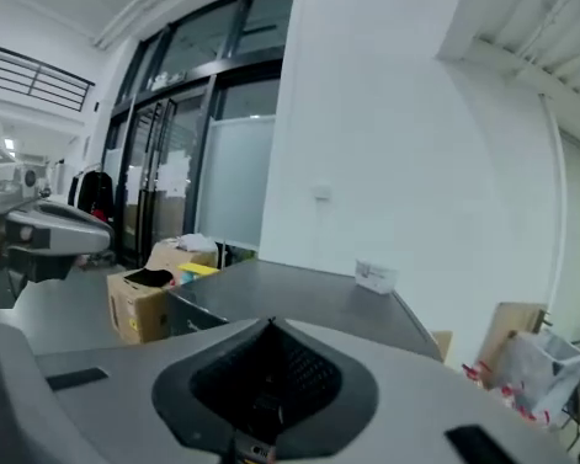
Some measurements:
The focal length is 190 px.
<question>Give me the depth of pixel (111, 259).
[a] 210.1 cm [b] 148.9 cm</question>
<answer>a</answer>
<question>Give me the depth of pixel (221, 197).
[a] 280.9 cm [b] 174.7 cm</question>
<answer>b</answer>
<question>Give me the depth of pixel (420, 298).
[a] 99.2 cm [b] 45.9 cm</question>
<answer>a</answer>
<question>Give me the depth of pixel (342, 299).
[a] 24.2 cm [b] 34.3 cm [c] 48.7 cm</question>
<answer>c</answer>
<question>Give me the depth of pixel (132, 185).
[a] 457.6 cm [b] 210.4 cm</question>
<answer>b</answer>
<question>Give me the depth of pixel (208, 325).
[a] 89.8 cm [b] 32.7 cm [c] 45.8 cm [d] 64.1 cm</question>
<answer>b</answer>
